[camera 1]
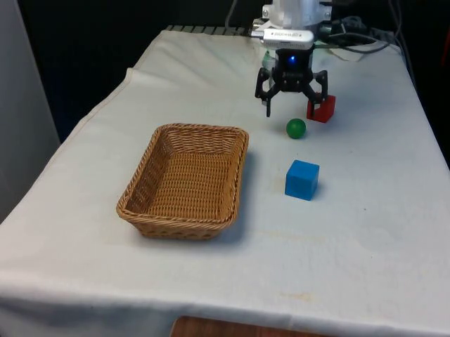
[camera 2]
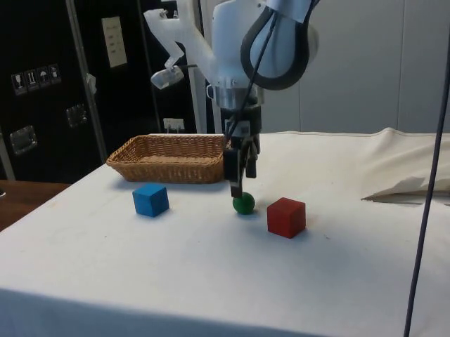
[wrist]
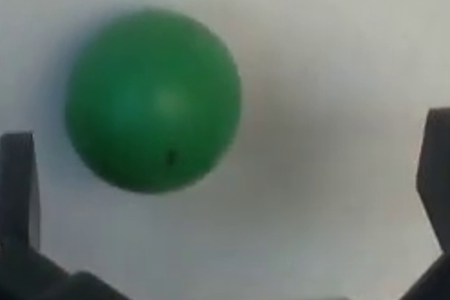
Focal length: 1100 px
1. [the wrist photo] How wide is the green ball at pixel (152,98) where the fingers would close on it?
In reality, the green ball at pixel (152,98) is 4.2cm wide.
